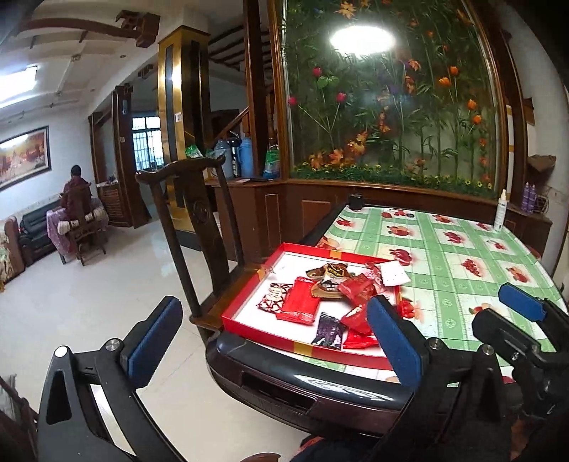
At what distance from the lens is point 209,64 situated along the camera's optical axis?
10.346 ft

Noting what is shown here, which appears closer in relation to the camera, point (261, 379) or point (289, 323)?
point (261, 379)

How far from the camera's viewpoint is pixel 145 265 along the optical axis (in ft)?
6.78

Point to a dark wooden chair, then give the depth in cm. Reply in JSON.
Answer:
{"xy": [199, 227], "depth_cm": 73.6}

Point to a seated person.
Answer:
(75, 192)

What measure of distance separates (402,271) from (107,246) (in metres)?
3.48

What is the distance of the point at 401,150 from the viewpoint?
1283 millimetres

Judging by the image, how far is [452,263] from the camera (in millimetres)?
415

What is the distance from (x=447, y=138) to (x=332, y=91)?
91.8 cm

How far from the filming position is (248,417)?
70.6 cm

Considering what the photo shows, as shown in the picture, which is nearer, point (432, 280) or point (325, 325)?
point (325, 325)

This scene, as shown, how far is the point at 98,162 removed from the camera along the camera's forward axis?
336.3 cm

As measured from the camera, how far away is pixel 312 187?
1.60 metres

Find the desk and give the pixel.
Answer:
(462, 256)

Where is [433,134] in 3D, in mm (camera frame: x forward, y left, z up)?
(1124, -1122, 699)

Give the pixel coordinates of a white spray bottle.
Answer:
[500,210]

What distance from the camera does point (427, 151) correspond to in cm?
119.7

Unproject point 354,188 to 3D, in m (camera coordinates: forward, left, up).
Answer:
(1.455, -0.567, 0.319)

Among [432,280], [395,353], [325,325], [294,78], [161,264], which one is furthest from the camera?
[161,264]

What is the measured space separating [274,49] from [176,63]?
1090 millimetres

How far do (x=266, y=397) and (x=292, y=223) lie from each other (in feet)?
5.27
